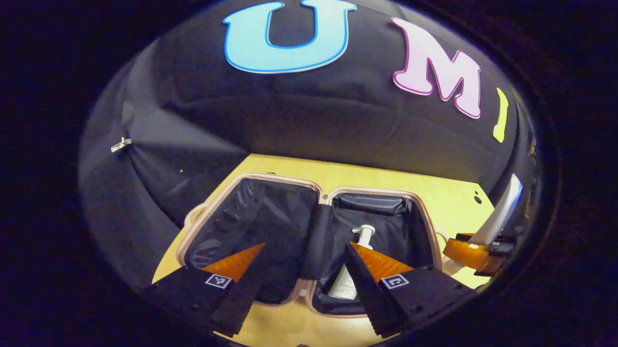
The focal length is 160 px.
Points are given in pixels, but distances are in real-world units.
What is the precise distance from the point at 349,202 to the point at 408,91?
34.4 cm

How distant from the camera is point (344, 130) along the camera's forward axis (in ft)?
1.300

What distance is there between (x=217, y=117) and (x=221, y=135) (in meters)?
0.089

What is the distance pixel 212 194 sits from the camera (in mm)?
413

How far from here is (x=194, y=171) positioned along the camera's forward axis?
1.695 ft

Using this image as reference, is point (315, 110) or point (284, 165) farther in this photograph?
point (284, 165)

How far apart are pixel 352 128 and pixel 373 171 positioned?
21.0 cm

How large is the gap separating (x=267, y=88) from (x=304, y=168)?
313mm

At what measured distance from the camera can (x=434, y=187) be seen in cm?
44.4

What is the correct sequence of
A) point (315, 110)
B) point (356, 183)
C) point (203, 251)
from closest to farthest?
point (203, 251) < point (315, 110) < point (356, 183)

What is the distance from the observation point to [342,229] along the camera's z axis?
309 mm

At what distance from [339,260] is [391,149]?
37.6 cm

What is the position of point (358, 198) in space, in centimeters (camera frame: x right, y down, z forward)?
(11.5, 5.8, 34.1)

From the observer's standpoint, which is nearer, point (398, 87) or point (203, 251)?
point (203, 251)

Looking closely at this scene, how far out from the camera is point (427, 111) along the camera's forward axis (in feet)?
0.931

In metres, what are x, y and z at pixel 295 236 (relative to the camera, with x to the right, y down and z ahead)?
(-0.024, 0.130, 0.272)

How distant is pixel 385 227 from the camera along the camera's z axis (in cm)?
30.7

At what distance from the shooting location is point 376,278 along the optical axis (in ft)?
0.239

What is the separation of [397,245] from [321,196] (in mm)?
215

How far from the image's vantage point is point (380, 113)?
0.328 metres

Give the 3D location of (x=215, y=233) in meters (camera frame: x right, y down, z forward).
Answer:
(-0.191, 0.136, 0.256)

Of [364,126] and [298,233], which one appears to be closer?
[298,233]

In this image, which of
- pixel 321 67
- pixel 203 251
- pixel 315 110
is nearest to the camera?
pixel 203 251
